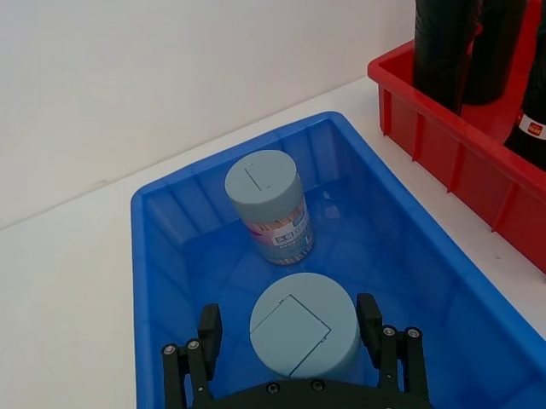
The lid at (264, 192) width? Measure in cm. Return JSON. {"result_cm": 4}
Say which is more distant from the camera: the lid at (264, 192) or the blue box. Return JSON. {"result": "blue box"}
